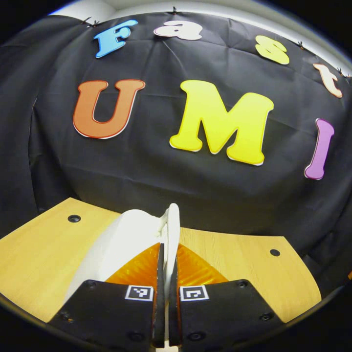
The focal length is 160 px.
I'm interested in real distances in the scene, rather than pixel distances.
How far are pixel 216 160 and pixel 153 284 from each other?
18.66 inches

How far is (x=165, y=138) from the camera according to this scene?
50.3 centimetres

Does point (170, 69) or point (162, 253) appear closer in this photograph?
point (162, 253)

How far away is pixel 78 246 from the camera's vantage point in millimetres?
349

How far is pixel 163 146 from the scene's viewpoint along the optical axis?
0.510 meters

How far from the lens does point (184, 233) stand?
0.560m

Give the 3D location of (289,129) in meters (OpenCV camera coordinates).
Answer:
(0.423, -0.193, 0.439)

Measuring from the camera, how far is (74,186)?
1.928 feet

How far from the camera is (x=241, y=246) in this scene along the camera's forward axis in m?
0.506

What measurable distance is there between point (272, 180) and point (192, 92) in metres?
0.449

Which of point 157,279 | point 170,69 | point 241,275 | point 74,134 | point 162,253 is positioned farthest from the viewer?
point 74,134

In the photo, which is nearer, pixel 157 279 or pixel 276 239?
pixel 157 279

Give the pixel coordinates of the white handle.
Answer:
(172, 230)

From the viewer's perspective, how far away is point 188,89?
17.66 inches

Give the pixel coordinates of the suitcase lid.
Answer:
(118, 249)

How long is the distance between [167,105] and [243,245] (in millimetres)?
651

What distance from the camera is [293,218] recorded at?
21.20 inches

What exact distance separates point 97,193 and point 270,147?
70.1cm

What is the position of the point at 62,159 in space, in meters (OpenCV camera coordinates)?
(-0.502, -0.087, 0.551)
